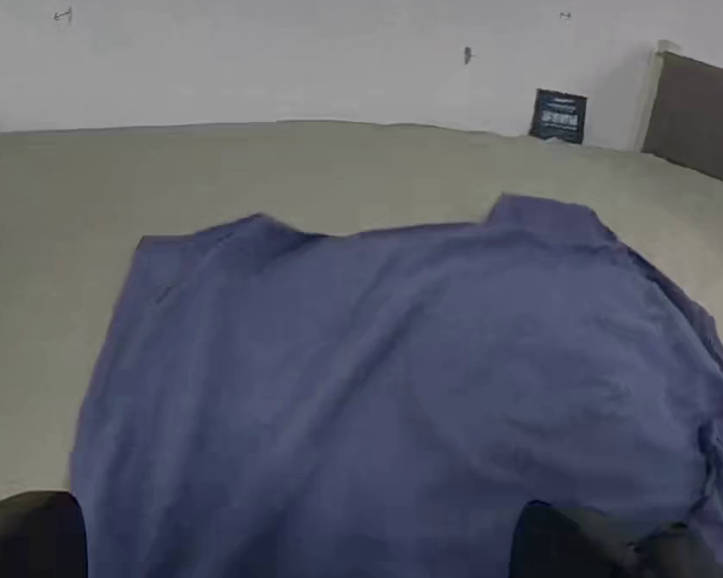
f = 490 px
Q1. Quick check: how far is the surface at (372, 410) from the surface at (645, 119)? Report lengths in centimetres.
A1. 133.6

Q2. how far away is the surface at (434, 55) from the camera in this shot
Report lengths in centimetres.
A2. 110.8

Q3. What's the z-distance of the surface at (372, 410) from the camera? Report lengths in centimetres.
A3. 35.4

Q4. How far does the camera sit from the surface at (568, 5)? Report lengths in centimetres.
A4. 108.7

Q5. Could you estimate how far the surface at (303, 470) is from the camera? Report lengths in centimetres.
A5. 30.3

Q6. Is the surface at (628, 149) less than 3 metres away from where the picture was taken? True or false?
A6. True.

